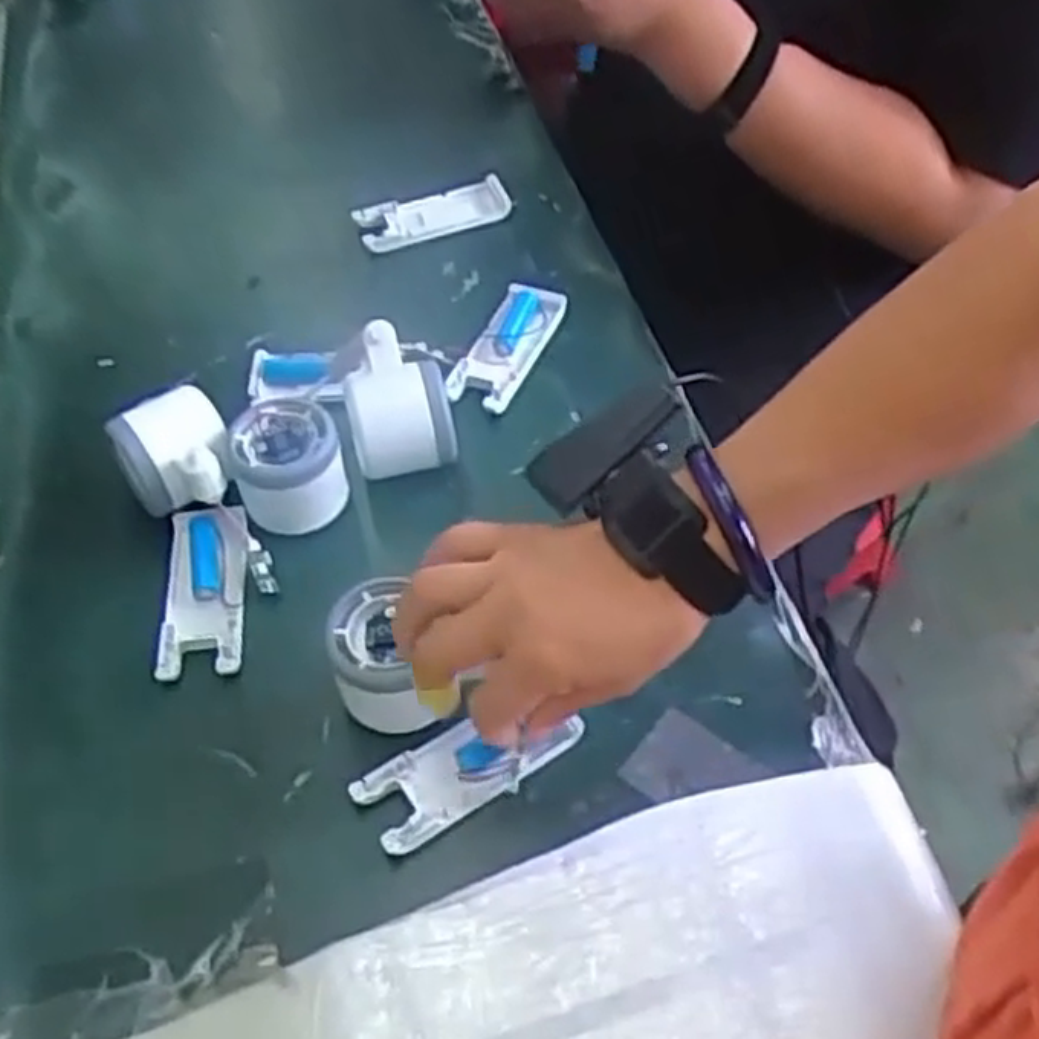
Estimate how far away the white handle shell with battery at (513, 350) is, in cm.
68.0
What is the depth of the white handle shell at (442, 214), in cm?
76.3
